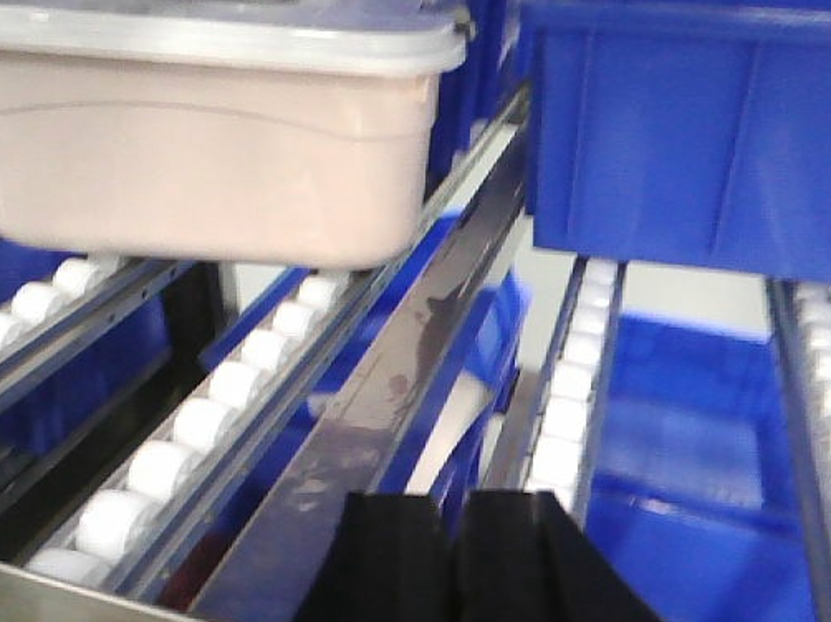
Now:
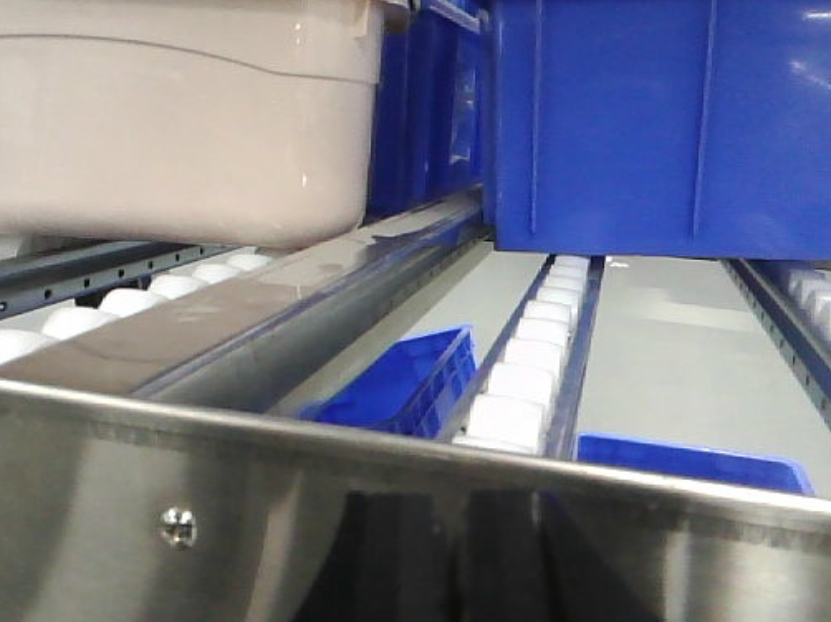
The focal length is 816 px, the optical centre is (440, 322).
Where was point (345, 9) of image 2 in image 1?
[406, 82]
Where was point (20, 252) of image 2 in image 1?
[118, 267]
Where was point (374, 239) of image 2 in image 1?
[431, 304]
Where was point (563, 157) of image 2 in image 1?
[601, 174]
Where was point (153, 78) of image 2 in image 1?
[232, 140]
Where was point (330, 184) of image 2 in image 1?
[389, 222]
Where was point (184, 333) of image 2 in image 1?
[307, 528]
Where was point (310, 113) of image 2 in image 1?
[373, 168]
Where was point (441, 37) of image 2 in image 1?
out of view
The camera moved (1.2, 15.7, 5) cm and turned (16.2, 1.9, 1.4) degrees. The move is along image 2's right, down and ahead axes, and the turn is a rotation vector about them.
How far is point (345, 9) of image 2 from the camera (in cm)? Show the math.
Same point in image 1: (406, 82)
Lens distortion: small
Corrected for the turn = (406, 82) rotated by (-16.2, -1.9, -1.4) degrees = (378, 320)
Parallax in y = 320 - 9 = 311 px
Pixels from centre = 320 - 322 = -2 px
Depth = (focal length × move down - pixels from centre × move ahead) / parallax = (816 × 15.7 - (-2) × 5) / 311 = (12811.2 - (-10)) / 311 = 12821.2 / 311 = 41.2 cm
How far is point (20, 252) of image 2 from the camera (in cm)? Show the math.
Same point in image 1: (118, 267)
Lens distortion: small
Corrected for the turn = (118, 267) rotated by (-16.2, -1.9, -1.4) degrees = (80, 510)
Parallax in y = 510 - 252 = 258 px
Pixels from centre = 510 - 322 = 188 px
Depth = (focal length × move down - pixels from centre × move ahead) / parallax = (816 × 15.7 - 188 × 5) / 258 = (12811.2 - 940) / 258 = 11871.2 / 258 = 46.0 cm
